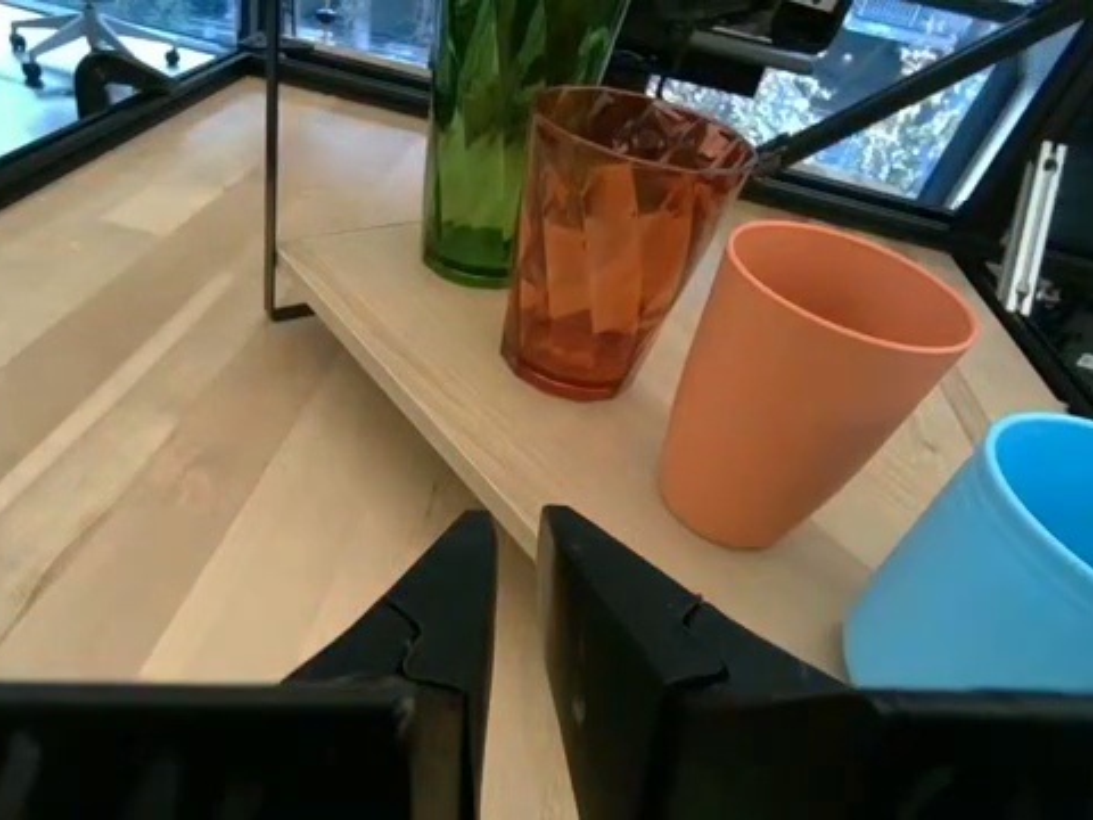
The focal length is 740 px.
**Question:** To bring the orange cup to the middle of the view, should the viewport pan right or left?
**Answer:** Right.

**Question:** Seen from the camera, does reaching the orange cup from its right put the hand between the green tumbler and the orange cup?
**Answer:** No.

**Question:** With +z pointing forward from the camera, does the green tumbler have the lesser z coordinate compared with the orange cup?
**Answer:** No.

